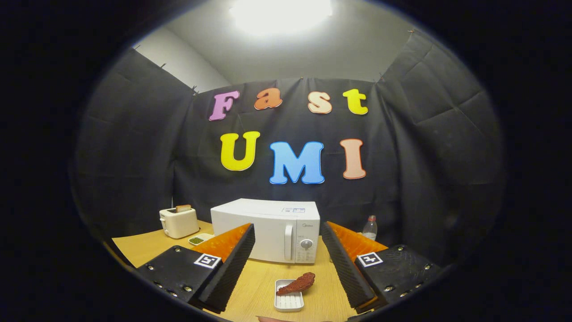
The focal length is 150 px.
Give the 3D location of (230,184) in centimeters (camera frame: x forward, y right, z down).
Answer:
(93.0, -41.2, 14.2)

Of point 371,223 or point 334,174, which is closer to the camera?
point 371,223

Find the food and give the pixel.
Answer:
[296,284]

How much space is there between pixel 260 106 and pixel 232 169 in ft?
1.970

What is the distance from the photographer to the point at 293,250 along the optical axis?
1.376 ft

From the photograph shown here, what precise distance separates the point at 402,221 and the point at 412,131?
624 millimetres

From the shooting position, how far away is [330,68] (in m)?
1.860

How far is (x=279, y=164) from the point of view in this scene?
3.049 feet

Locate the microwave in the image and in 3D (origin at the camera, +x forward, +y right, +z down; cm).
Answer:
(267, 228), at (43.1, -7.4, 23.0)

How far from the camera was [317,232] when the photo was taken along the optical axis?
0.416m

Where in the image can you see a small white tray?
(288, 300)

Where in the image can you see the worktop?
(259, 286)

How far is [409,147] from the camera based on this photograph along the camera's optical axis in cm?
67.8

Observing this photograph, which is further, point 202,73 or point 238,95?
point 202,73

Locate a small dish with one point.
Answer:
(200,239)

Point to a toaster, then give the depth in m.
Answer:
(178, 222), 0.515 m

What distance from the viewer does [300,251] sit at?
0.417 metres

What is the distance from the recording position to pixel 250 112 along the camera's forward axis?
1.043 meters

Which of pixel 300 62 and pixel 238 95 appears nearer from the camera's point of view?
pixel 238 95

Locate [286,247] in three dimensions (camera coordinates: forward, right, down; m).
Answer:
(0.405, -0.014, 0.296)

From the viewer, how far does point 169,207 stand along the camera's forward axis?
847 millimetres

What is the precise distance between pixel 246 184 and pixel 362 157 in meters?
0.796

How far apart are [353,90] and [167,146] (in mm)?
1654
